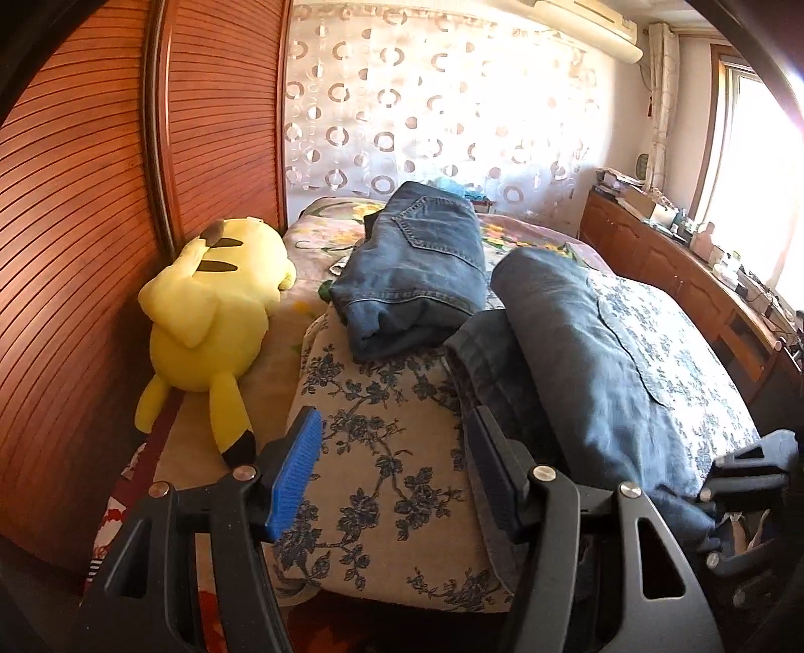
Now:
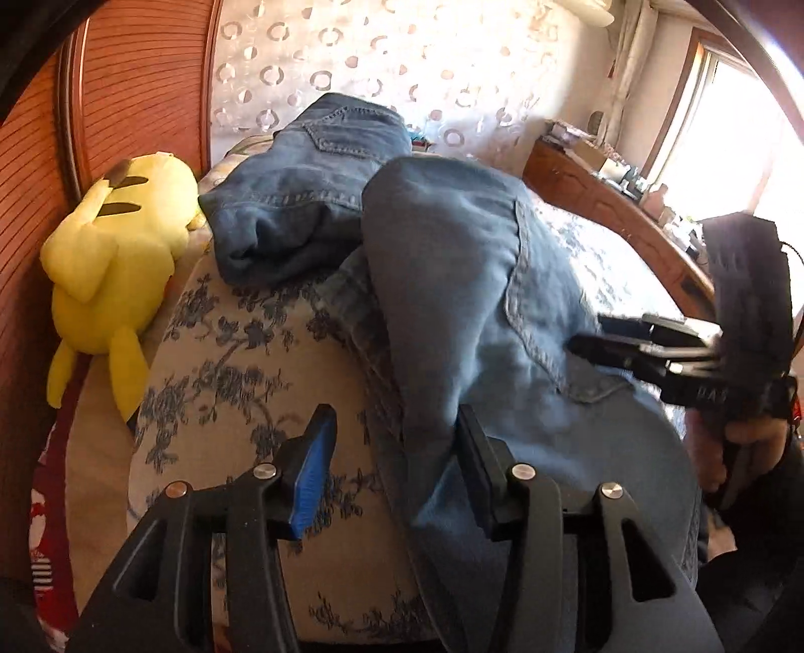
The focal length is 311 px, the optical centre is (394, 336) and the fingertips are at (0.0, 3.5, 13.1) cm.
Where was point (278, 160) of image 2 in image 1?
[384, 259]
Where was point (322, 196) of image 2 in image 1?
[423, 293]
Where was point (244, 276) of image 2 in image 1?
[366, 351]
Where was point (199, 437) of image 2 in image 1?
[337, 463]
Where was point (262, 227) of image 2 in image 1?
[381, 317]
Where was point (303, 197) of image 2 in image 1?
[408, 294]
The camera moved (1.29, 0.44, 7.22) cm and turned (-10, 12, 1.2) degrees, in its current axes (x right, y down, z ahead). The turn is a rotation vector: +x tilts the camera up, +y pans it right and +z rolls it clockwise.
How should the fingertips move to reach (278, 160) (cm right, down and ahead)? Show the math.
In image 1: (384, 259)
Lens distortion: too large to triangulate
Estimated depth: about 16.4 cm
Right of the camera: about -7.4 cm
Down from the camera: about -11.2 cm
Offset = (right, down, depth) - fingertips = (-7.4, -11.2, 16.4) - (0.0, 3.5, 13.1) = (-7.4, -14.7, 3.3) cm
Would the fingertips close on that exact spot? no
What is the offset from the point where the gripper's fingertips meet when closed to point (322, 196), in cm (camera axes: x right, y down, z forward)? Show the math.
In image 1: (423, 293)
Lens distortion: too large to triangulate
Estimated depth: about 15.9 cm
Right of the camera: about -4.1 cm
Down from the camera: about -7.9 cm
Offset = (right, down, depth) - fingertips = (-4.1, -7.9, 15.9) - (0.0, 3.5, 13.1) = (-4.1, -11.4, 2.8) cm
Would the fingertips close on that exact spot? no
